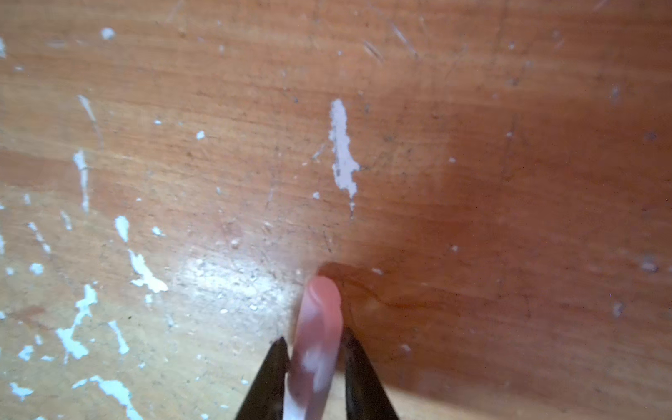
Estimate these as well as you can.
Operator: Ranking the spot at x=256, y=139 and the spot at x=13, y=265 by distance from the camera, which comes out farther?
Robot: spot at x=13, y=265
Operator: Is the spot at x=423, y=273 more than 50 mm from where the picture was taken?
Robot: Yes
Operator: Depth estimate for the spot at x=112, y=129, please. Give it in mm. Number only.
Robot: 97
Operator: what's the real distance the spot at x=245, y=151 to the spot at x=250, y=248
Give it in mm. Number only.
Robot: 33
